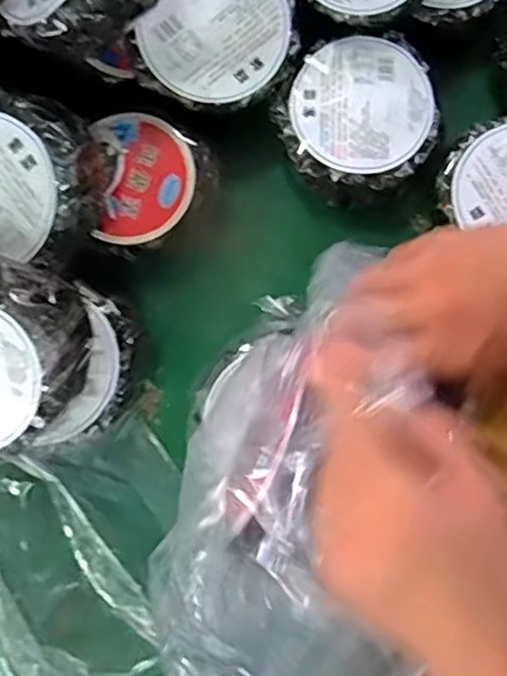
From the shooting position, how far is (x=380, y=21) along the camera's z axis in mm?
627

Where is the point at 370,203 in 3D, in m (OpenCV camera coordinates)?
(0.135, -0.157, 0.727)

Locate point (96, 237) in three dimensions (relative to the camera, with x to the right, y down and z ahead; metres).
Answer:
(-0.161, -0.111, 0.690)

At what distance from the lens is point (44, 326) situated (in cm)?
58.8

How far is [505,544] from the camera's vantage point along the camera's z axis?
0.258 m

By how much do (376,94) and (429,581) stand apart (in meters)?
0.527

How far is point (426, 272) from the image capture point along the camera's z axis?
33.6cm

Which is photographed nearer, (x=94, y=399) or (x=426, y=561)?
(x=426, y=561)

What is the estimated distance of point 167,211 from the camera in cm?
69.1

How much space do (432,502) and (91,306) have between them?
1.629ft

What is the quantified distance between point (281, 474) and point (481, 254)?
149mm

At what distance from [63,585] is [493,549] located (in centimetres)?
63.2

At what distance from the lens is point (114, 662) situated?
0.790 m

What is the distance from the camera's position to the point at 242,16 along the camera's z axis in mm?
604

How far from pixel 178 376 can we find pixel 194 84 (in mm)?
328

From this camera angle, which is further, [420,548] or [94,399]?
[94,399]

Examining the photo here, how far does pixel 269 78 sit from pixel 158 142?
13.5 centimetres

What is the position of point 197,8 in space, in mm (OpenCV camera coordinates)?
(-57, -322, 592)

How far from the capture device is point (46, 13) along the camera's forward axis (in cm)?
53.1

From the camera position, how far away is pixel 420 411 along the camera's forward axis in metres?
0.286
